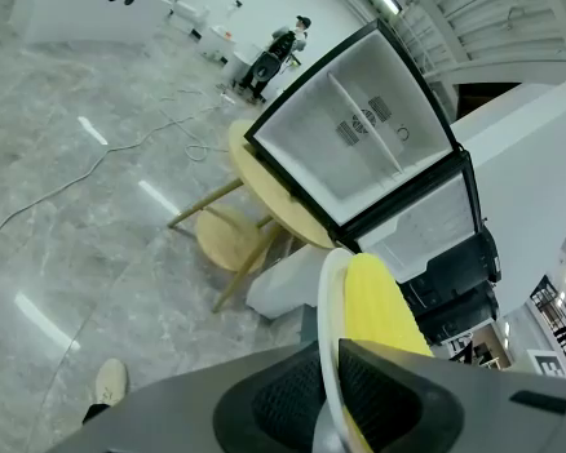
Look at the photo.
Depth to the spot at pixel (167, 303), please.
32.7in
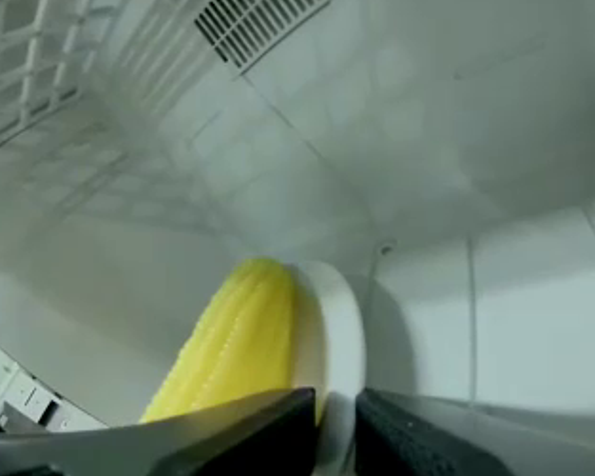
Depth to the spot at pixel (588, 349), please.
2.7in
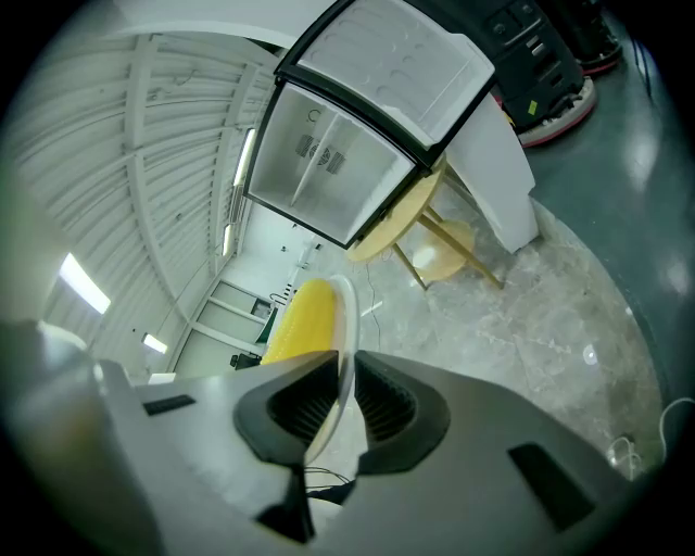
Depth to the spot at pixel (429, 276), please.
32.3in
